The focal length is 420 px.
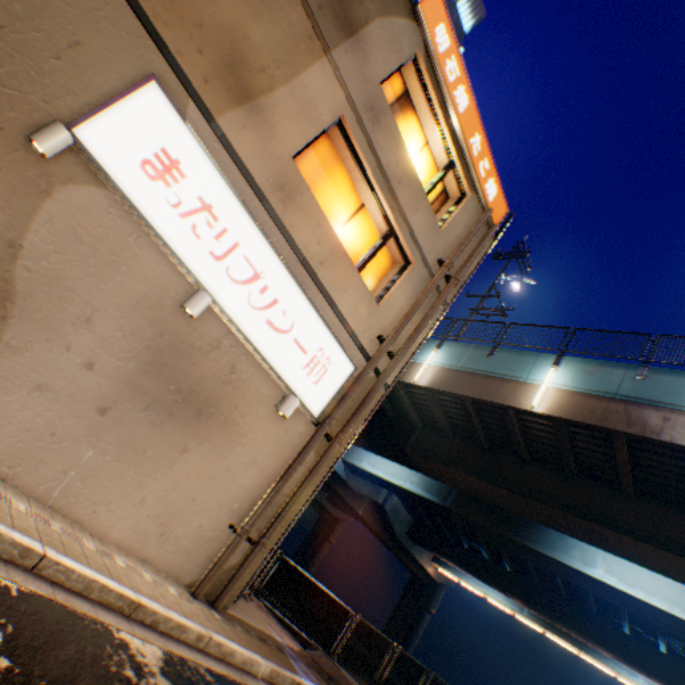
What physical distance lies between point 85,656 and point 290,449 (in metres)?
5.05

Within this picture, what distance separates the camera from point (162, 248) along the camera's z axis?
6630 mm

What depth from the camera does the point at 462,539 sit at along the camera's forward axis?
3095 centimetres

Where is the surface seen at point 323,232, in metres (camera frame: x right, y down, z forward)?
(-0.38, -2.21, 8.68)

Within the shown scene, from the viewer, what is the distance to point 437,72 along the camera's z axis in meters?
10.3

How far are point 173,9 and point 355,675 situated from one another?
46.7 feet

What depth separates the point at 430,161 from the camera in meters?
11.5

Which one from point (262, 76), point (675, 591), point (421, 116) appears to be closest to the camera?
point (262, 76)

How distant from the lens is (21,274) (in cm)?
559

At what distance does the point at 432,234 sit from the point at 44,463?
9312 mm

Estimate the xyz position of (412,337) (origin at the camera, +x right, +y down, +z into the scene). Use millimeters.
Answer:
(1720, -104, 10352)

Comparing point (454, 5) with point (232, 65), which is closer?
point (232, 65)

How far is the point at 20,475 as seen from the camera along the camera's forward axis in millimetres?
5786

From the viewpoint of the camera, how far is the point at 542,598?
26.9 meters

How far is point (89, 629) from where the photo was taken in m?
4.33

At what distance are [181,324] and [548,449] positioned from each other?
13.6m

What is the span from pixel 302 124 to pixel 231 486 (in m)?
6.92

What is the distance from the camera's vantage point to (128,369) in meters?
6.53

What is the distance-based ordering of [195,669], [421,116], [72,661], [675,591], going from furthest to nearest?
[675,591] > [421,116] > [195,669] > [72,661]

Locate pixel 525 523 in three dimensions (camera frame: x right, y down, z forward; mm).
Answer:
(8753, 8673, 19956)

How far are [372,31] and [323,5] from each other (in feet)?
4.25

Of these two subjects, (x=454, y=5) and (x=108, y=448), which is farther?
(x=454, y=5)

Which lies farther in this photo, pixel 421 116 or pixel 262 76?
pixel 421 116
